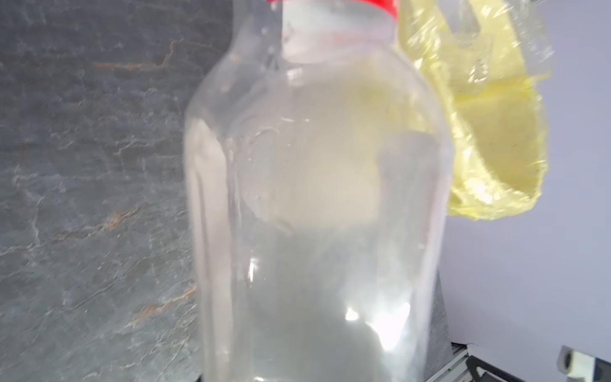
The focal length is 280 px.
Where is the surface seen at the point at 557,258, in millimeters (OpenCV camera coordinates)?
(518, 131, 584)

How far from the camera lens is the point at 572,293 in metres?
0.57

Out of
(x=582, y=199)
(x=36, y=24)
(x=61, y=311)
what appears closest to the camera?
(x=61, y=311)

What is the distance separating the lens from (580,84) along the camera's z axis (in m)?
0.58

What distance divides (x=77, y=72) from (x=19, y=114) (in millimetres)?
72

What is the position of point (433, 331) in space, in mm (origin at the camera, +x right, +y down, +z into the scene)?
(296, 305, 646)

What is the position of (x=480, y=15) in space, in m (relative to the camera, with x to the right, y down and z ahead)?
(0.203, -0.190, 0.342)

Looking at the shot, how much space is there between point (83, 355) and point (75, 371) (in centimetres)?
1.3

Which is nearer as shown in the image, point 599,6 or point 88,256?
point 88,256

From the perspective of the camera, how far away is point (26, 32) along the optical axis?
0.969ft

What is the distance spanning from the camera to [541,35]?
32.8 cm

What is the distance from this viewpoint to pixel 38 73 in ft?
0.96

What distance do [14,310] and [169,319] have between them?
0.13 metres

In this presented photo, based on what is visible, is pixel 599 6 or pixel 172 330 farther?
pixel 599 6

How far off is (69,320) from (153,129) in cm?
21.0

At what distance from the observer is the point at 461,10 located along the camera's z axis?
1.142ft

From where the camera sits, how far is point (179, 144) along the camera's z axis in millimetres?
369

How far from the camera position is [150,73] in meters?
0.37

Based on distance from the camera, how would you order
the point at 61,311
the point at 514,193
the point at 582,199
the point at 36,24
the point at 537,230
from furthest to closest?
the point at 537,230
the point at 582,199
the point at 36,24
the point at 61,311
the point at 514,193

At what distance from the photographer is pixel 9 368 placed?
233mm

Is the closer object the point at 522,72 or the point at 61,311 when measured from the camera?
the point at 61,311

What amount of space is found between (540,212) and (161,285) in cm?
72.6

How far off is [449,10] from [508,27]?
6.7 centimetres
